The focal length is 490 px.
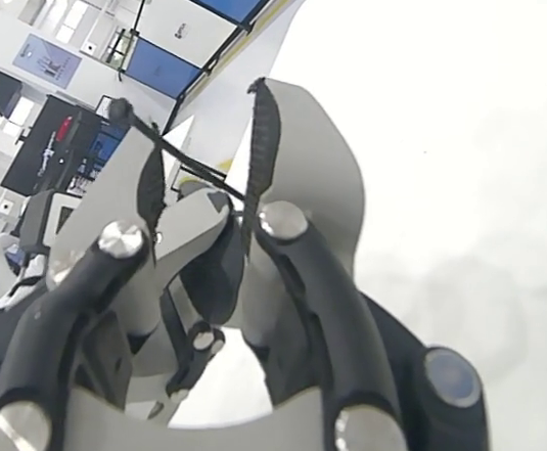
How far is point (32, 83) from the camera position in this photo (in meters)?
4.673

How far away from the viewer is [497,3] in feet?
0.907

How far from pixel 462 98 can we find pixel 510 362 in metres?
0.144

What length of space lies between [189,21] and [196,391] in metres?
4.225

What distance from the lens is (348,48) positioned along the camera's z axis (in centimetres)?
44.2

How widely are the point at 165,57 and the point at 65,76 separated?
1.177 meters

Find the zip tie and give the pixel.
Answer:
(187, 165)

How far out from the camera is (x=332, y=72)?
454 millimetres

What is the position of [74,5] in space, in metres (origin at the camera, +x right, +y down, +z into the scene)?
(-2.776, -3.090, 5.730)

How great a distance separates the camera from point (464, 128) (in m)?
0.266

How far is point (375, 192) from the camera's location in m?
0.318

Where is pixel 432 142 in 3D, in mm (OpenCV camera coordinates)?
(93, -52, 285)

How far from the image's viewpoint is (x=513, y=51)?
0.827 ft

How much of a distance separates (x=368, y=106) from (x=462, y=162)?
12.5cm

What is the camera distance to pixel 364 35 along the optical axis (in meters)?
0.422
